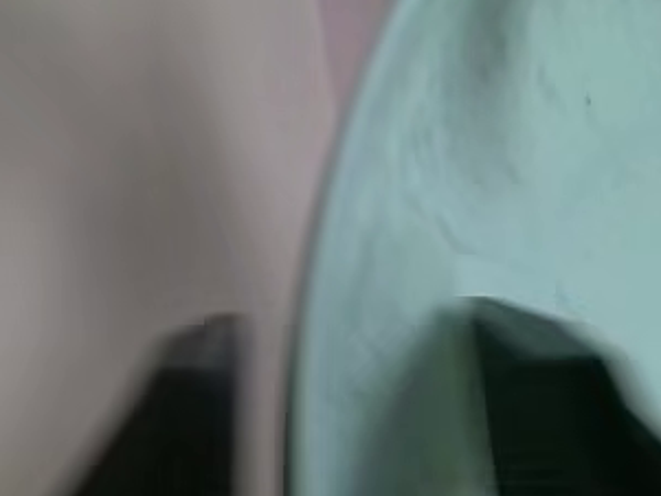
Prompt: delta depth point (618, 75) vs point (633, 437)?
(A) 32mm
(B) 54mm
Response: (B) 54mm

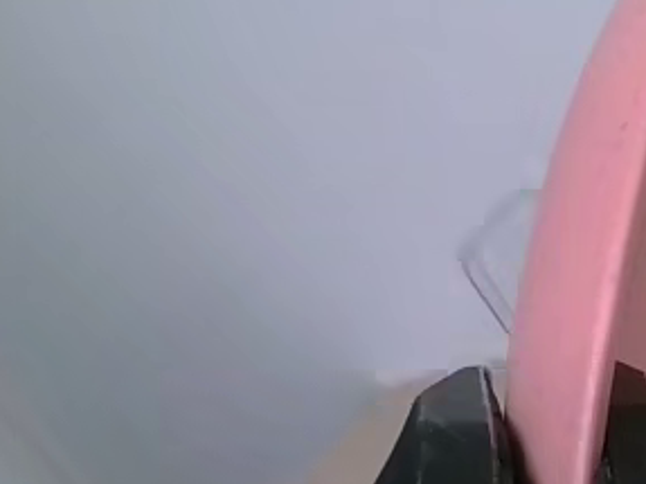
Prompt: delta depth point (590, 64) vs point (626, 482)?
(A) 50mm
(B) 28mm
Response: (B) 28mm

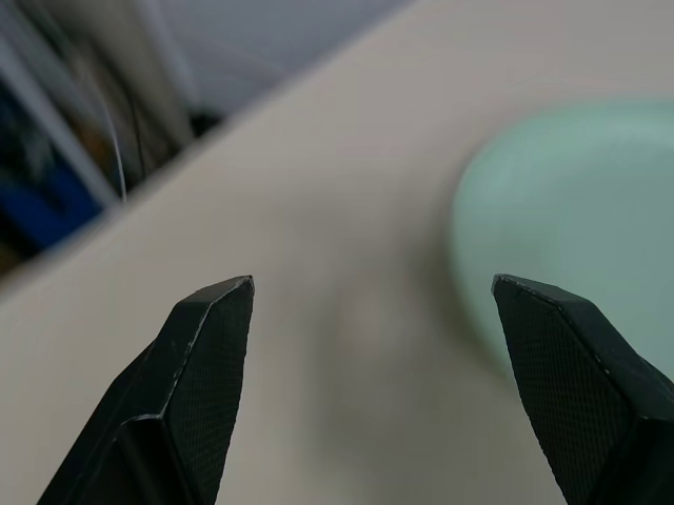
Prompt: delta depth point (383, 248) vs point (553, 294)?
(A) 72mm
(B) 121mm
Response: (B) 121mm

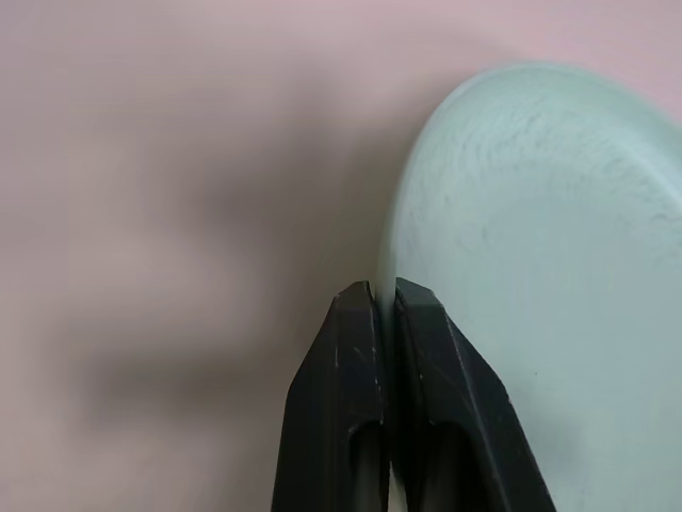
Prompt: delta depth point (559, 96) vs point (126, 493)?
(A) 35mm
(B) 131mm
(C) 67mm
Response: (C) 67mm

